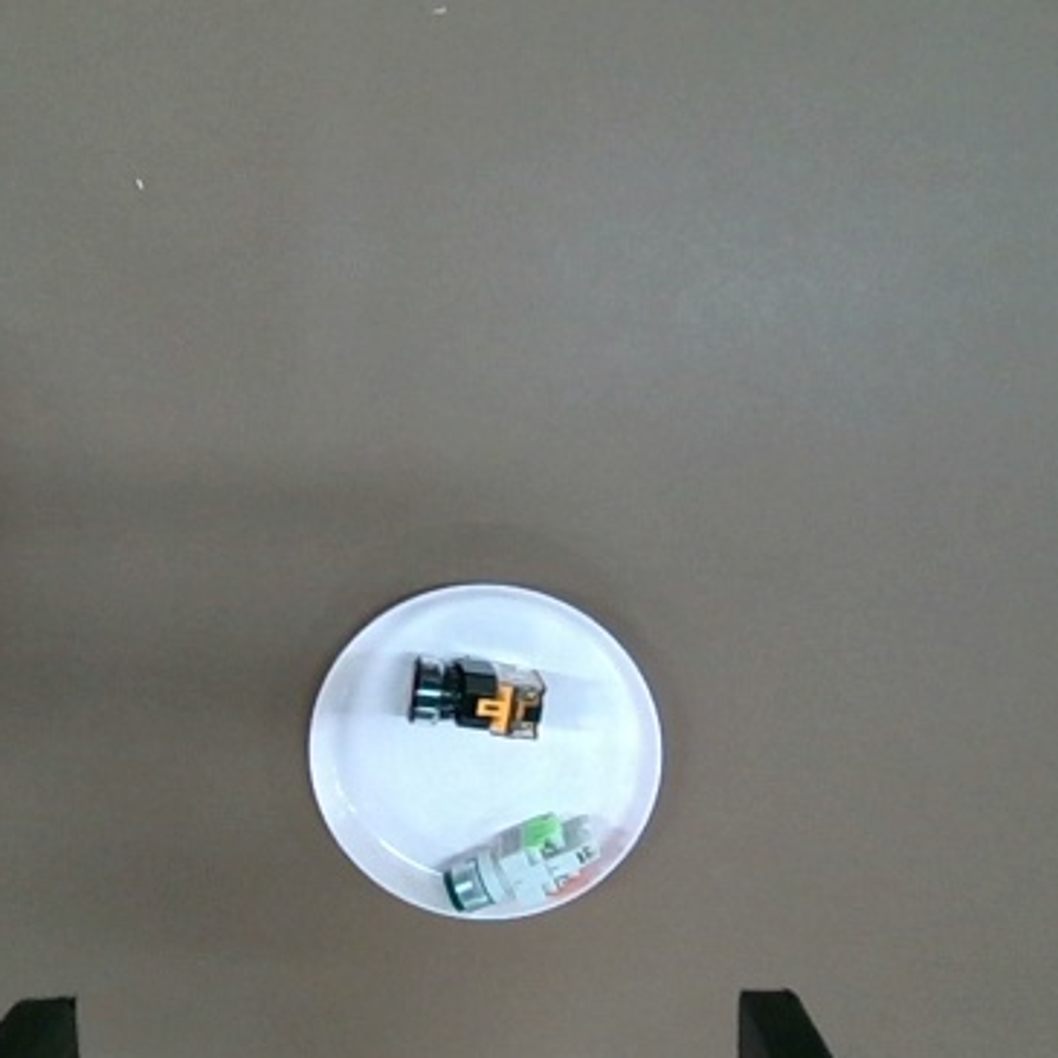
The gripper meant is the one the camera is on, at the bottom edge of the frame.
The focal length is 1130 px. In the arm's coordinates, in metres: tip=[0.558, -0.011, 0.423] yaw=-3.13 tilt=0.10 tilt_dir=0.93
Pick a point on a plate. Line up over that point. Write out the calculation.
Plate: at (413, 792)
Where the gripper would land: (502, 562)
Error right in the picture ≈ -0.049 m
Error up in the picture ≈ -0.125 m
Picture right, in the arm's axes = (cos(yaw), sin(yaw)) = (cos(-3.13), sin(-3.13)) = (-1.000, -0.012)
Picture up, in the arm's axes = (-sin(yaw), cos(yaw)) = (0.012, -1.000)
Move = error right * picture right + error up * picture up = -0.049 * (-1.000, -0.012) + (-0.125) * (0.012, -1.000) = (0.048, 0.126) m
Goal = tip + move = (0.558, -0.011) + (0.048, 0.126) = (0.606, 0.115) m
Length of the move = sqrt(0.048^2 + 0.126^2) = 0.135 m
Already lined up (within 0.02 m)? 0.135 >= 0.02, so no
